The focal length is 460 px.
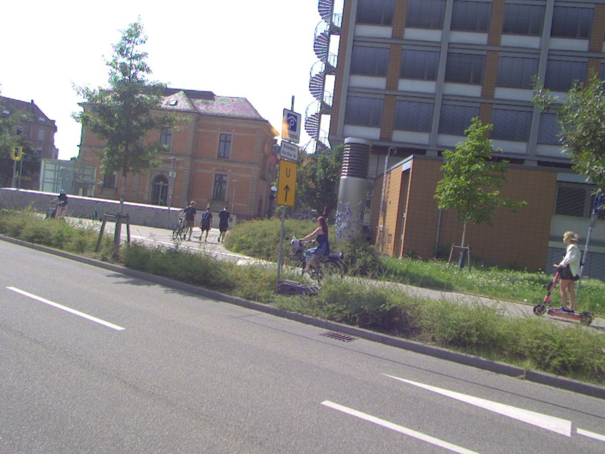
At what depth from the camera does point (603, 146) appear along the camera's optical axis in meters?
5.83

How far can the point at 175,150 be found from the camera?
47293mm

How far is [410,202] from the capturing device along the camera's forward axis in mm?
21586

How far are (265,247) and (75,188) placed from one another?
3034cm

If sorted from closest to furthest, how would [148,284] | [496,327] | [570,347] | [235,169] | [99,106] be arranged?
[570,347] < [496,327] < [148,284] < [99,106] < [235,169]

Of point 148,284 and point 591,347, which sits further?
point 148,284

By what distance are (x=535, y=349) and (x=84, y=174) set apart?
137 ft

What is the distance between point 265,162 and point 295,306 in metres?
42.7

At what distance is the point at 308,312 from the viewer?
26.1ft

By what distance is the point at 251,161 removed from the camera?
46.9 metres

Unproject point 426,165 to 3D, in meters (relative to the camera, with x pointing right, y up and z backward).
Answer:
(5.84, 2.75, -21.51)

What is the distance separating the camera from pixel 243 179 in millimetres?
47050

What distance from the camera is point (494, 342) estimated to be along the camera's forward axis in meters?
6.71

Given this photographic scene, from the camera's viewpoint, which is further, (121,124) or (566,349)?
(121,124)

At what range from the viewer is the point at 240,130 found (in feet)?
155

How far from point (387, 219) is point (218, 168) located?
82.6ft

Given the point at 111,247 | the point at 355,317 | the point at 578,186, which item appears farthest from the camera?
the point at 578,186

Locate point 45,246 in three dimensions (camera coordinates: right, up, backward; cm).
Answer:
(-740, -54, -1315)

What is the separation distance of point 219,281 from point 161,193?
4067 centimetres

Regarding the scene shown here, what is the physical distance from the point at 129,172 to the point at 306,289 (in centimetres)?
674

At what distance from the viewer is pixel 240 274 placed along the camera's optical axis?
935 cm

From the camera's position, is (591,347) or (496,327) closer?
(591,347)

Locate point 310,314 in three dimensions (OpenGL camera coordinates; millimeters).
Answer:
(148, -1463, -7959)
